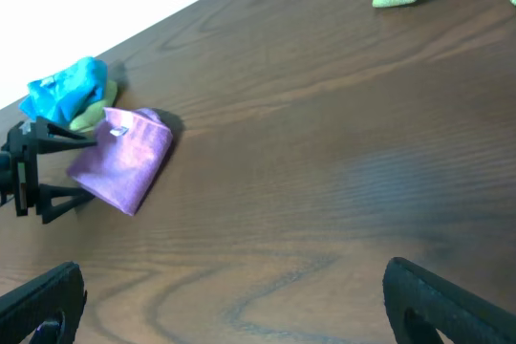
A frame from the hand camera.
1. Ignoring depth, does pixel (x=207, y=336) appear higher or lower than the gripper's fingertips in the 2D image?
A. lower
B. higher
A. lower
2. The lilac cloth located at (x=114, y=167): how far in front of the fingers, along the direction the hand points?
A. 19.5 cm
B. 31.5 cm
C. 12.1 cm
B. 31.5 cm
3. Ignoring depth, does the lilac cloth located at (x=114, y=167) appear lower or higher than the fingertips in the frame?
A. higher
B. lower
A. higher
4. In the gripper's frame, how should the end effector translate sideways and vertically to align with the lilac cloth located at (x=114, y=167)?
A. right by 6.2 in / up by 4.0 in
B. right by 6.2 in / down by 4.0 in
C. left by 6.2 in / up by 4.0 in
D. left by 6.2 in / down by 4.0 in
D. left by 6.2 in / down by 4.0 in
